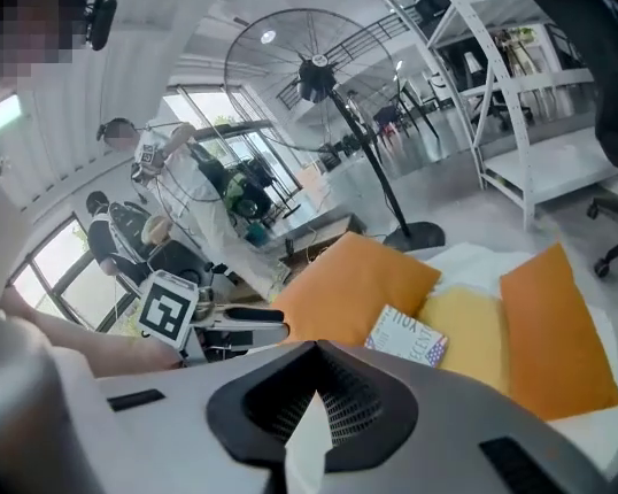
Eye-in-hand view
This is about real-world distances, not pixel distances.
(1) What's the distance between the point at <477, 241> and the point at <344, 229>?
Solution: About 87.8 cm.
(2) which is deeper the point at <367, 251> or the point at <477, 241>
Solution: The point at <477, 241>.
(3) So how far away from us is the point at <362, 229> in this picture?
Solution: About 152.2 cm.
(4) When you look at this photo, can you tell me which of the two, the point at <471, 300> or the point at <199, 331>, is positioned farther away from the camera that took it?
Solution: The point at <471, 300>.
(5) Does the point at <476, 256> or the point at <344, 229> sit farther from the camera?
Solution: The point at <344, 229>.
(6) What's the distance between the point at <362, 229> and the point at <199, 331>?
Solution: About 149.9 cm.
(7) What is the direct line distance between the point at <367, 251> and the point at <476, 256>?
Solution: About 37.4 cm.
